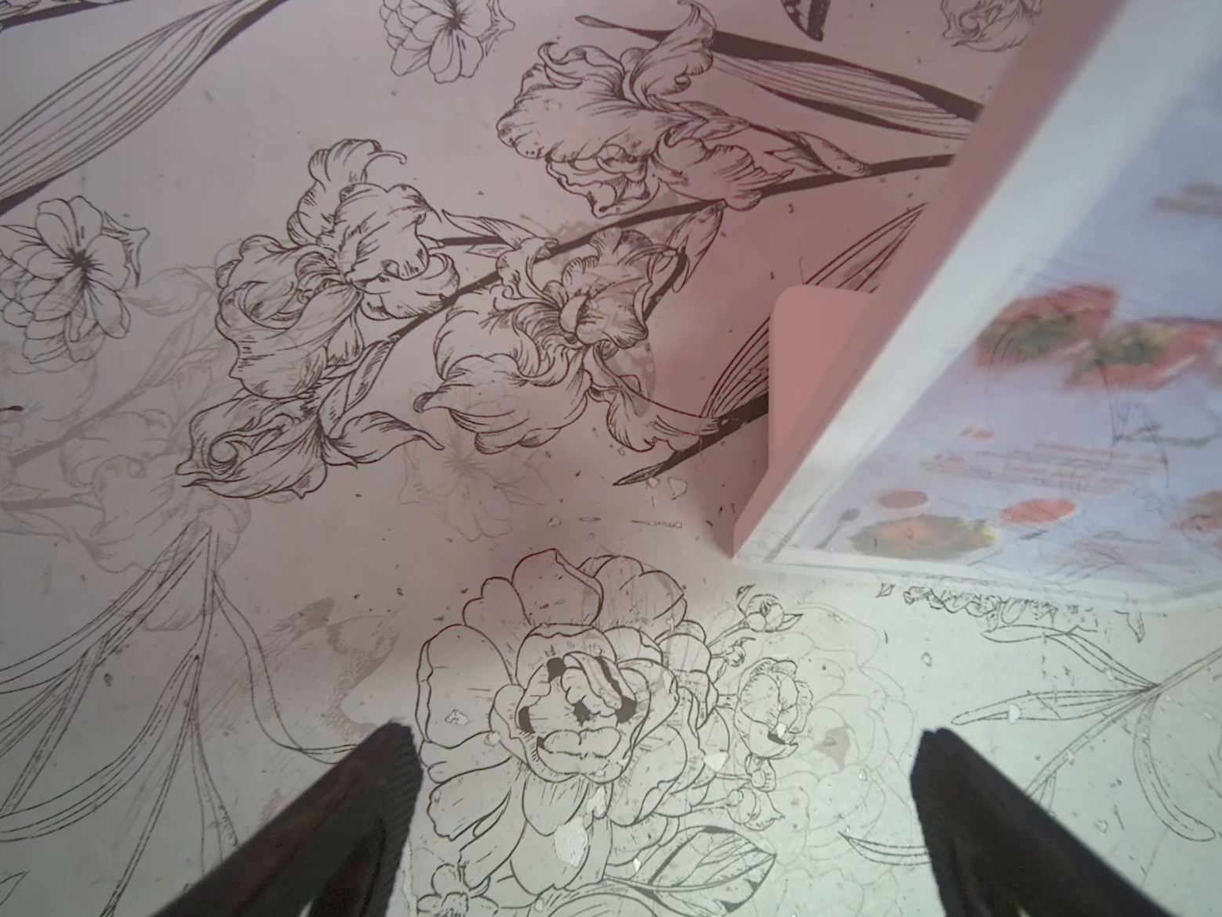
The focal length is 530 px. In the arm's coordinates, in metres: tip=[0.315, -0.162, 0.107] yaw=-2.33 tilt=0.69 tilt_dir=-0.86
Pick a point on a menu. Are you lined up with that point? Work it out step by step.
Menu: pixel (1181, 424)
Going straight down, the gripper lands at: (648, 669)
Offset right in the picture ≈ 0.091 m
Offset up in the picture ≈ 0.053 m
Picture right, in the arm's axes = (cos(yaw), sin(yaw)) = (cos(-2.33), sin(-2.33)) = (-0.688, -0.725)
Picture up, in the arm's axes = (-sin(yaw), cos(yaw)) = (0.725, -0.688)
Move = offset right · picture right + offset up · picture up = 0.091 · (-0.688, -0.725) + 0.053 · (0.725, -0.688) = (-0.024, -0.102) m
Goal = tip + move = (0.315, -0.162) + (-0.024, -0.102) = (0.291, -0.264) m
Distance to move = √((-0.024)² + (-0.102)²) = 0.105 m
Lined up (within 0.02 m)? 0.105 ≥ 0.02, so no
